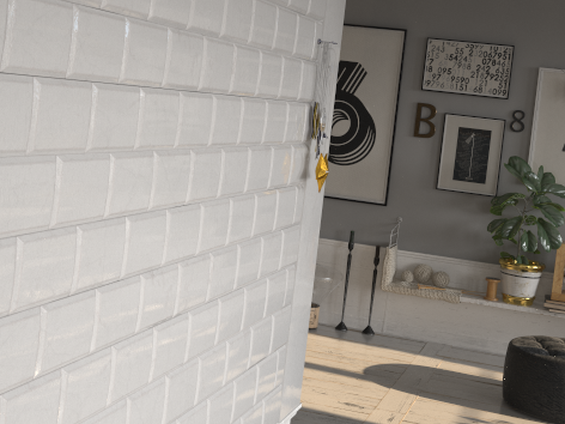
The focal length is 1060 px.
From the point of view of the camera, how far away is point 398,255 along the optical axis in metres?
7.42

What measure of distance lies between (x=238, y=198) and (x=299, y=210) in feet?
1.88

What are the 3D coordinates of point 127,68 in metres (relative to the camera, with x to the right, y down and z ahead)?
(-0.27, -0.25, 1.85)

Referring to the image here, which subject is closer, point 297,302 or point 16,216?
point 16,216

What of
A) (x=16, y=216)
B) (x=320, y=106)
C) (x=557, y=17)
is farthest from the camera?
(x=557, y=17)

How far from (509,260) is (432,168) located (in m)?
0.81

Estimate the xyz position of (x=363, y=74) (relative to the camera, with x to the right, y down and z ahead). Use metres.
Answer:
(0.57, -0.96, 7.37)

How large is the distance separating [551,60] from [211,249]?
512 cm

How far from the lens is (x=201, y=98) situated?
222 cm

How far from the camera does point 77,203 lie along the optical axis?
5.73 feet

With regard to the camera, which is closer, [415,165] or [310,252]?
[310,252]

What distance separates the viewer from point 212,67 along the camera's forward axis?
7.39 ft

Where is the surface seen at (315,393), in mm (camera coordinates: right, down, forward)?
(178, 968, 5784)

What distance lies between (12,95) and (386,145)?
5966 millimetres

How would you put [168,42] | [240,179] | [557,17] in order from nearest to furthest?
[168,42]
[240,179]
[557,17]

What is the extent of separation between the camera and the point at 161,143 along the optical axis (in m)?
2.05

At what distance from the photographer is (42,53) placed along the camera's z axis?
1566 millimetres

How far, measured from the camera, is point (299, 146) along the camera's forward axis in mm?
3027

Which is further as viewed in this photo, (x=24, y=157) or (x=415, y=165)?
(x=415, y=165)

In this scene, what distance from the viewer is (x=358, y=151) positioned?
7.42m

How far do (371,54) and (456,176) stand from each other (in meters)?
1.03

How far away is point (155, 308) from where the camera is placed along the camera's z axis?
7.02 ft

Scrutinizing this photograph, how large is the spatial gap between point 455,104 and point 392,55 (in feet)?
1.82
